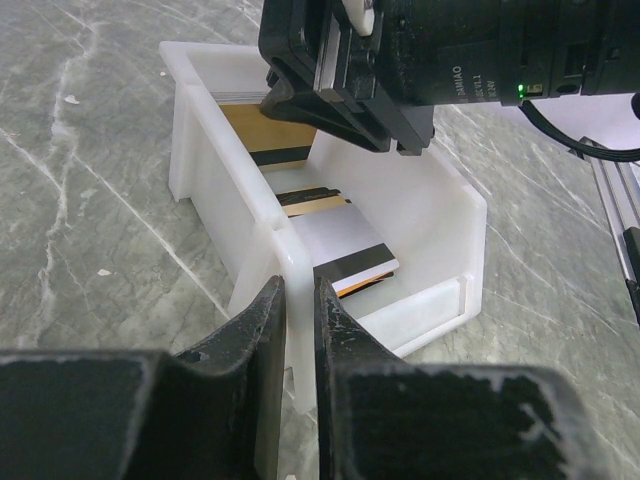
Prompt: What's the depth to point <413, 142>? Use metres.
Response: 0.169

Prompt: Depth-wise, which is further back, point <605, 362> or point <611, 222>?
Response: point <611, 222>

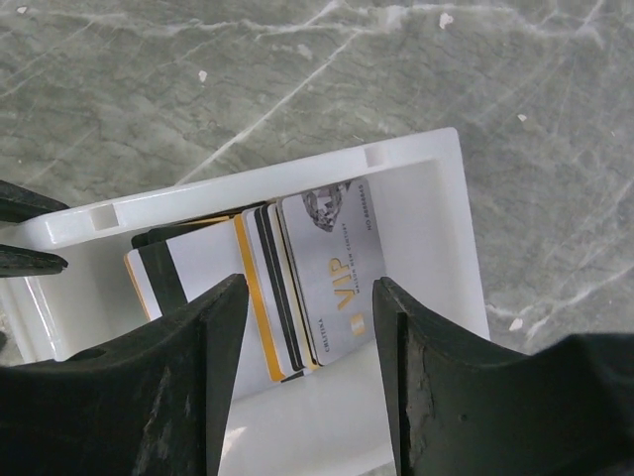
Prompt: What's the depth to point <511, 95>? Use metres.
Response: 0.240

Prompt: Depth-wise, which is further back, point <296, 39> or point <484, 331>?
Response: point <296, 39>

